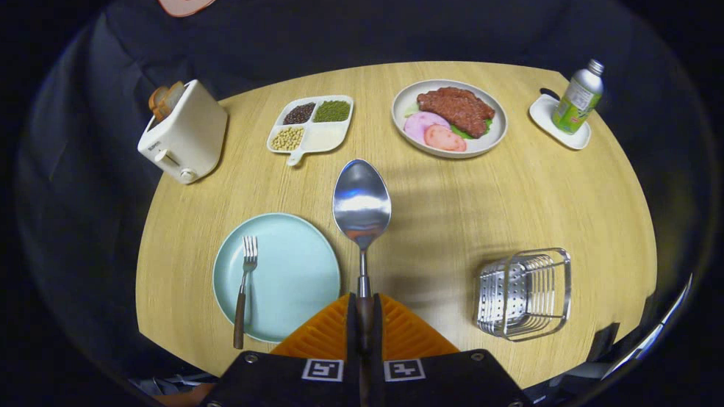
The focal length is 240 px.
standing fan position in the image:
not in the image
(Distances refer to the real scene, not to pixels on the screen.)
pixel (x=230, y=62) ↔ pixel (x=235, y=114) distance:
31.8 cm
the pale blue plate observed depth:
32.4 cm
